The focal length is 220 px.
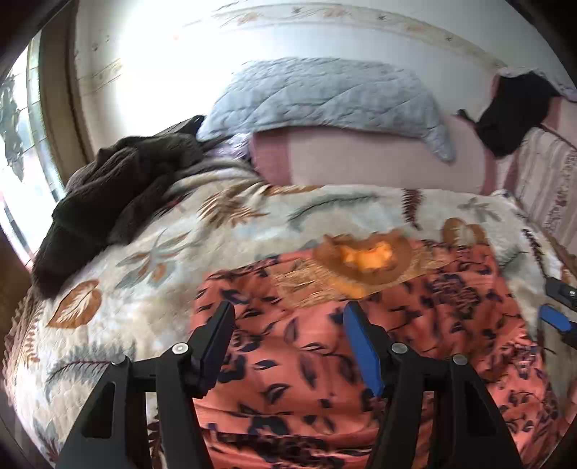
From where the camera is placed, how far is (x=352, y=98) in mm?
379

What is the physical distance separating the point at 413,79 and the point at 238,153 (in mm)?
552

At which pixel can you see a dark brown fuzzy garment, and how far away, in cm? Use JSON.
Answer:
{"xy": [115, 191], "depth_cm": 35.6}

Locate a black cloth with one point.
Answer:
(515,112)

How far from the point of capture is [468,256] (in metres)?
0.27

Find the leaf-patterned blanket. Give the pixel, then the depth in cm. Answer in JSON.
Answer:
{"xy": [151, 260], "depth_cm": 32.7}

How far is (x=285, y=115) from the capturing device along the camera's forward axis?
0.41 m

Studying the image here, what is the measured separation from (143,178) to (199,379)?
20.56 inches

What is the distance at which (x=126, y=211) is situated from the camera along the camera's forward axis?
37.9cm

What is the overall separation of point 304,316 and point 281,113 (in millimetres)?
406

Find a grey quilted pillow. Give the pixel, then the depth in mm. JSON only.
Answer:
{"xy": [324, 97], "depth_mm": 384}

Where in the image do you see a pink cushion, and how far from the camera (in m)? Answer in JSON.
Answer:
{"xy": [360, 158], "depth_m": 0.498}

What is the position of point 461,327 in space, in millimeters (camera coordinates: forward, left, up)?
(192, -208, -95)

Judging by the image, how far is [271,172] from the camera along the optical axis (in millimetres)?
556

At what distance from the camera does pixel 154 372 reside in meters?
0.06

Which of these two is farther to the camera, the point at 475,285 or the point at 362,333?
the point at 475,285

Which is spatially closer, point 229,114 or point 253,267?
point 253,267

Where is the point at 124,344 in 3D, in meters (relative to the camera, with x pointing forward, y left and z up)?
(0.209, 0.211, -0.125)

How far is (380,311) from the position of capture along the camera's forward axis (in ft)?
0.72

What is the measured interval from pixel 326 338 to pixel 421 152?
1.738ft

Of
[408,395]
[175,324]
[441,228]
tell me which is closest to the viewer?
[408,395]

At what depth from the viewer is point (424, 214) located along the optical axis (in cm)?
40.2
